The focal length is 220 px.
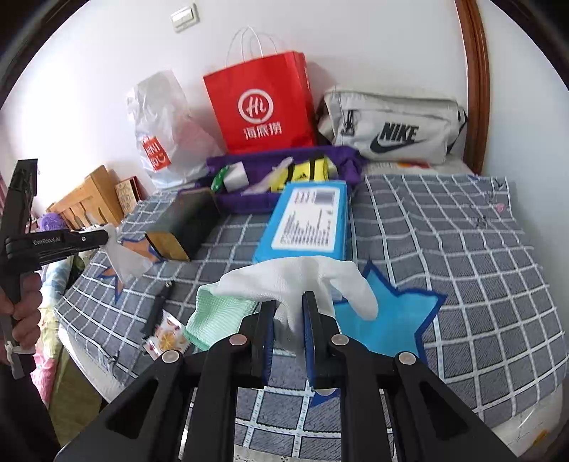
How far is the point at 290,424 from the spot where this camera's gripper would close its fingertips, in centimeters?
12.0

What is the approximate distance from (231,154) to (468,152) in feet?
2.354

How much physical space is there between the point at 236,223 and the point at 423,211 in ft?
1.032

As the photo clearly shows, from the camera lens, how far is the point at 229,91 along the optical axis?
41.6 centimetres

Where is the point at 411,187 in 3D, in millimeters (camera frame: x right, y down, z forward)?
(230, -102, 358)

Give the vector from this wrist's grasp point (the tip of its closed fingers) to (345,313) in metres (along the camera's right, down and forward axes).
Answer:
(0.057, 0.037, 0.083)

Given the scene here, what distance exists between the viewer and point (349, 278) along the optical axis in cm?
12.8

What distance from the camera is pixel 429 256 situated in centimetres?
22.9

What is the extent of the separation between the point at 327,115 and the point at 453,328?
503mm

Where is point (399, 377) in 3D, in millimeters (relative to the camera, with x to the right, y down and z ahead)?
(36, 44, 54)

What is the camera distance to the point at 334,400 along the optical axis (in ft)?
0.489

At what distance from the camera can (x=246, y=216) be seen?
375mm

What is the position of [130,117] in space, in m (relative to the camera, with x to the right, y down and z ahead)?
(-0.415, -0.326, 0.389)

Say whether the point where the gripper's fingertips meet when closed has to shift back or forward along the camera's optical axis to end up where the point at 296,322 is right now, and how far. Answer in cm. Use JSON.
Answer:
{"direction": "back", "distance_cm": 2.4}

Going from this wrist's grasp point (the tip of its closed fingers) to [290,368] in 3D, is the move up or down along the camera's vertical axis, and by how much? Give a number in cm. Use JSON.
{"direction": "down", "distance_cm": 8.3}

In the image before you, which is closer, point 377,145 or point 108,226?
point 108,226

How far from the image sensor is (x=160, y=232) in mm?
286

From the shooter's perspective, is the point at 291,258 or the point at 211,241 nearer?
the point at 291,258

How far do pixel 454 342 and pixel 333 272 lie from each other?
16.2cm

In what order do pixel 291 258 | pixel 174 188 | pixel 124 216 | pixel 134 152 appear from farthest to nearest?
pixel 124 216 → pixel 134 152 → pixel 174 188 → pixel 291 258

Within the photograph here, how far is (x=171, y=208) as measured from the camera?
0.335 metres

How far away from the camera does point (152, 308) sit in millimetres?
257

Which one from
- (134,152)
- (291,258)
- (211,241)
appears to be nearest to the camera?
(291,258)

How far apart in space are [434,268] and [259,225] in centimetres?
26.4

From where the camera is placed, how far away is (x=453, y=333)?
161mm

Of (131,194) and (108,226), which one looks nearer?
(108,226)

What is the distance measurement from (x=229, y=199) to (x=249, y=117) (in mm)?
241
